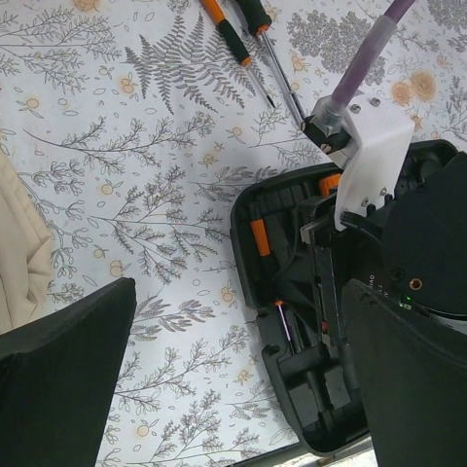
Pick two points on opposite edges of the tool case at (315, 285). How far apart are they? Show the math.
True size ≈ 25.4 cm
Opposite edges: (287, 172), (354, 441)
Apparent size = sqrt((354 - 287)^2 + (441 - 172)^2) = 277 px
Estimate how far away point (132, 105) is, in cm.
33.3
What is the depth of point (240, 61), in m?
0.37
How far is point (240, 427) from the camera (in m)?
0.34
